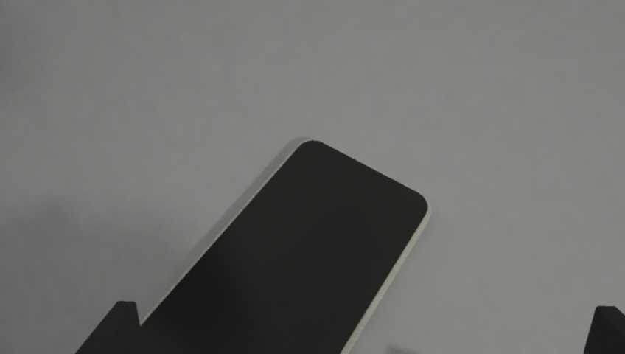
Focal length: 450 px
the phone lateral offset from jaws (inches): left 0.8
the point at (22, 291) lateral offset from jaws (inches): left 5.4
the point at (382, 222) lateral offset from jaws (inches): right 0.7
